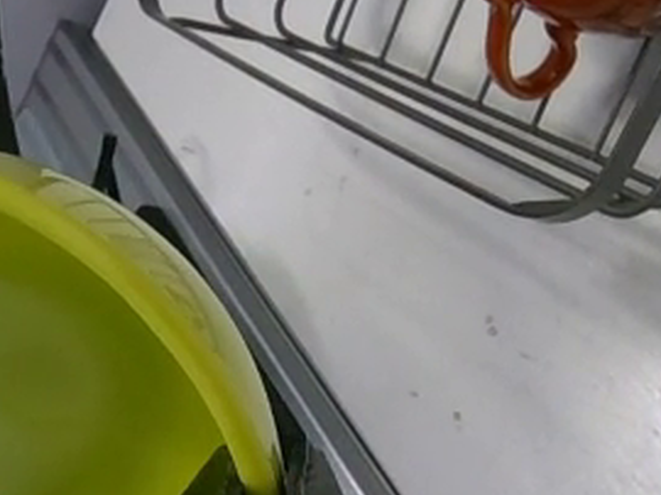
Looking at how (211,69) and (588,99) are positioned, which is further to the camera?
(211,69)

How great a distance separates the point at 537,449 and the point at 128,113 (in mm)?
362

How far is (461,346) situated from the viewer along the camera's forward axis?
1.333 ft

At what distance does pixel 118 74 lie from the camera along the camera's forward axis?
64.1 centimetres

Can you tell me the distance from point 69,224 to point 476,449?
30.4 cm

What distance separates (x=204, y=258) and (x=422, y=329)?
16.0 centimetres

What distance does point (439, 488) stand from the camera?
0.403 metres

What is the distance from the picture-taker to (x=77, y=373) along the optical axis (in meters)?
0.171

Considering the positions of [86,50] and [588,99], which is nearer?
[588,99]

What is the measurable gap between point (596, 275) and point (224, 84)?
268 mm

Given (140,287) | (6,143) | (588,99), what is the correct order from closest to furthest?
(140,287) < (6,143) < (588,99)

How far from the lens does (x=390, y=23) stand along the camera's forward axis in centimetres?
46.3

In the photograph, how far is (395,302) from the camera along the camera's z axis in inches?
17.21

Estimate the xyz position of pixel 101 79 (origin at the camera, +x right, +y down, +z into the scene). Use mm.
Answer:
(-152, -110, 646)

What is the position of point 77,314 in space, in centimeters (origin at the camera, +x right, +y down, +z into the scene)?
(-4.4, 1.2, 16.6)

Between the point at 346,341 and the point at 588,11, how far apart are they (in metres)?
0.200

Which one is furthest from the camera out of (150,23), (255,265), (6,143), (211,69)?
(150,23)

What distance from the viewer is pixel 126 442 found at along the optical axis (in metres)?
0.173

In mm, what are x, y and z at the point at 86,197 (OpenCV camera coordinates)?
(-34, -7, 135)

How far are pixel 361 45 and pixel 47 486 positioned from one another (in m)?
0.337

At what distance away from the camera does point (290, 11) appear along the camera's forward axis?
51.9 centimetres

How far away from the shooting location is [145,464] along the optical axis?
17.3 cm

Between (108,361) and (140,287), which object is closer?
(140,287)
